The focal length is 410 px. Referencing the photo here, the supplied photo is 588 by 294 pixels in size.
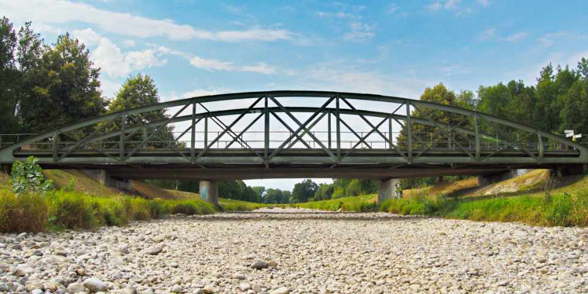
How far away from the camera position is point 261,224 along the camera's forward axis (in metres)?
23.0

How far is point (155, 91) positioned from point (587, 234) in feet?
197

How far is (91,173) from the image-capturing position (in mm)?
44125

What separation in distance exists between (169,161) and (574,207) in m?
25.5

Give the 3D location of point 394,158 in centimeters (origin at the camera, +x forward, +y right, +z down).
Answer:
(3070, 758, 90)

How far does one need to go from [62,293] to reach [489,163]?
107ft

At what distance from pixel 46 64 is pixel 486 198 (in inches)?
2193

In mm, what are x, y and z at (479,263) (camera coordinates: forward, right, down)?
(10398, 4723, 2974)

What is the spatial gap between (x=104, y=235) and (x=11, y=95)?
50421 mm

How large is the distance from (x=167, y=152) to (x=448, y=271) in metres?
26.0

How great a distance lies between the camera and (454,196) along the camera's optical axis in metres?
55.5

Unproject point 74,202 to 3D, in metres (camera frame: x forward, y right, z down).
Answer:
(15.07, -8.11, 2.05)

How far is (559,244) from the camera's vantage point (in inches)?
478

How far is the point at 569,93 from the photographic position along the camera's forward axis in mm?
78500

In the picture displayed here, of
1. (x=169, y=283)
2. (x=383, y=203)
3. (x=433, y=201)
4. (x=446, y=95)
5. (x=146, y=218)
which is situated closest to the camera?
(x=169, y=283)

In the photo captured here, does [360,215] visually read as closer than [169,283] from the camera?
No

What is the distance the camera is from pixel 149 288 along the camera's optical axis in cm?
754

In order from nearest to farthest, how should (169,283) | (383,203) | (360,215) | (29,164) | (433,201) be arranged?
(169,283) < (29,164) < (433,201) < (360,215) < (383,203)

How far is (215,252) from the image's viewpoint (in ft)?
38.8

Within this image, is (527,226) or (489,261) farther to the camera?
(527,226)

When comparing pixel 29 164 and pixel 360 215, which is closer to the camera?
pixel 29 164

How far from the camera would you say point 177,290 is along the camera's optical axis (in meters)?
7.69

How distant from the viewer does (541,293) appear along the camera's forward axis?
7.85m
